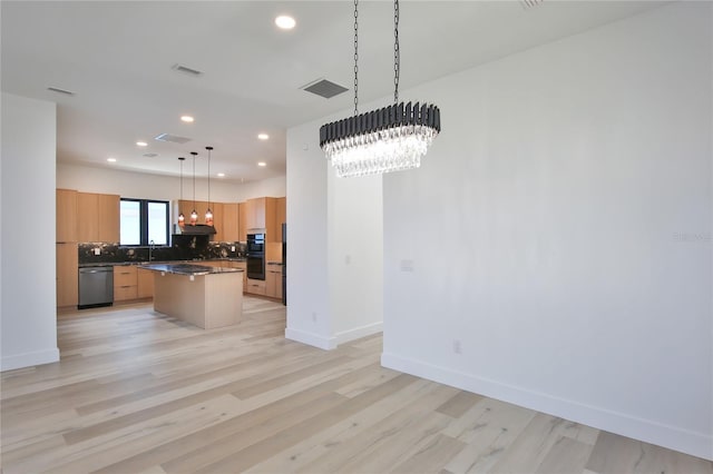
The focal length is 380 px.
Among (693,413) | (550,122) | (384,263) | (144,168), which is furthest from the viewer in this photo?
(144,168)

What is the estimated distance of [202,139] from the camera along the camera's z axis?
5.82 meters

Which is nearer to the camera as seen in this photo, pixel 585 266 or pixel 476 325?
pixel 585 266

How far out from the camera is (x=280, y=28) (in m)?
2.82

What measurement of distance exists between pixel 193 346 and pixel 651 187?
509 centimetres

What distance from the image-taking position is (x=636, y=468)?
2305 millimetres

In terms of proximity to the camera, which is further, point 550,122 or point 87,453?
point 550,122

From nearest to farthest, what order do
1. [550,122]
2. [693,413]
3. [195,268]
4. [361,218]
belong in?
1. [693,413]
2. [550,122]
3. [361,218]
4. [195,268]

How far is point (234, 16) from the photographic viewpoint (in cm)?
266

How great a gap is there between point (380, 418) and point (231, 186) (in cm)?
878

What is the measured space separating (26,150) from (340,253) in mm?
3689

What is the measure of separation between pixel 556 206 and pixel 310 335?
3.35m

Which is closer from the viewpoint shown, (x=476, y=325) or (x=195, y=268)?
(x=476, y=325)

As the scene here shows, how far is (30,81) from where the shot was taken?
12.2 feet

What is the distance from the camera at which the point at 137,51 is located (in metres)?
3.13

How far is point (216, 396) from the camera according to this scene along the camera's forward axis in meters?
3.37

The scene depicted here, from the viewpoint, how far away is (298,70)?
3.53 m

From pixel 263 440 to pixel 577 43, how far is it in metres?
3.77

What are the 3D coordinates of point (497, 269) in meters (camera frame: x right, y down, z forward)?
(1.24, 0.29, 3.32)

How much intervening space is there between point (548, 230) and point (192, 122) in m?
4.45

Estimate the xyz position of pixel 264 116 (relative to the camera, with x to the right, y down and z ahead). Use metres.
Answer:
(-1.16, -1.53, 4.77)

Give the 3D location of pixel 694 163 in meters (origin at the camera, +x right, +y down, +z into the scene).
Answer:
(2.22, -0.49, 2.48)

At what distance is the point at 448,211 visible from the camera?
12.0ft
